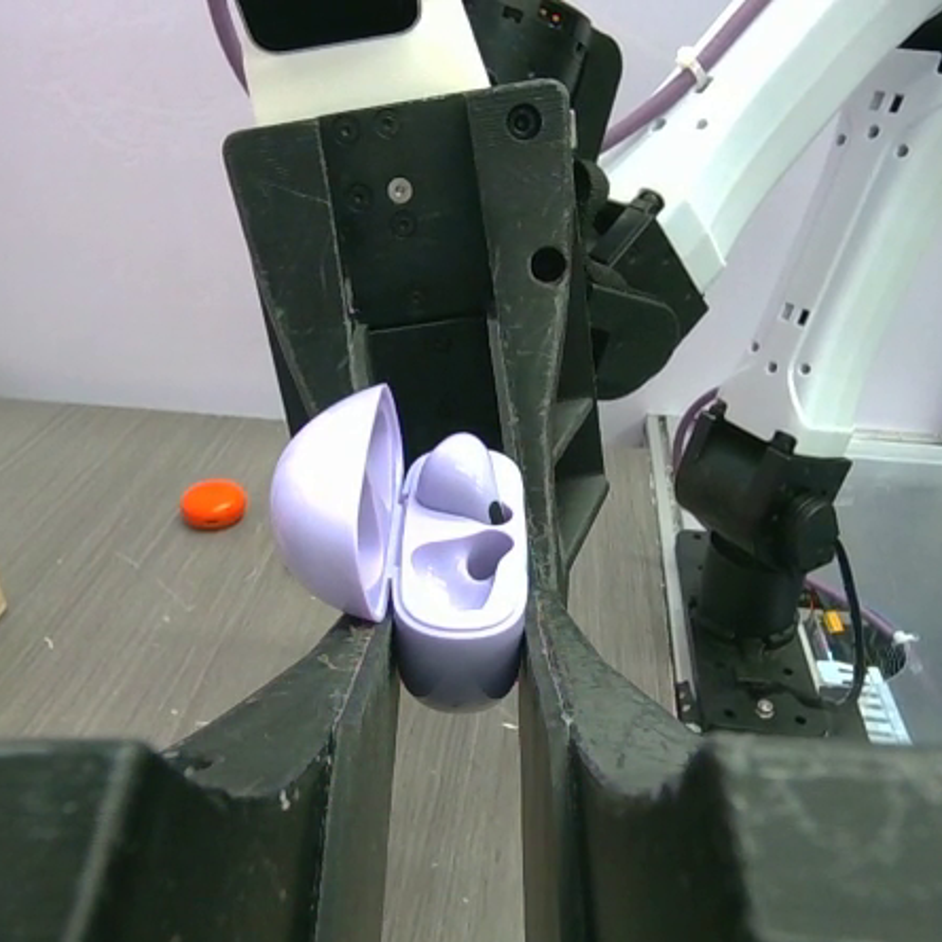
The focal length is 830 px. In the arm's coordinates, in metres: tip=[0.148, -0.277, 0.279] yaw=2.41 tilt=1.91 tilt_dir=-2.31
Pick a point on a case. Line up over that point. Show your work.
Case: pixel (443, 572)
Spot straight below the gripper: (451, 605)
Offset right in the picture ≈ -0.001 m
Offset up in the picture ≈ -0.014 m (measured in the arm's xy plane; from this camera angle, the point appears above the landing spot)
Picture right, in the arm's axes = (cos(yaw), sin(yaw)) = (cos(2.41), sin(2.41)) = (-0.744, 0.668)
Picture up, in the arm's axes = (-sin(yaw), cos(yaw)) = (-0.668, -0.744)
Move = offset right × picture right + offset up × picture up = -0.001 × (-0.744, 0.668) + (-0.014) × (-0.668, -0.744) = (0.010, 0.010) m
Target = tip + move = (0.148, -0.277) + (0.010, 0.010) = (0.158, -0.267) m
Length of the move = √(0.010² + 0.010²) = 0.014 m
Lined up to begin with (within 0.02 m)? 0.014 < 0.02, so yes
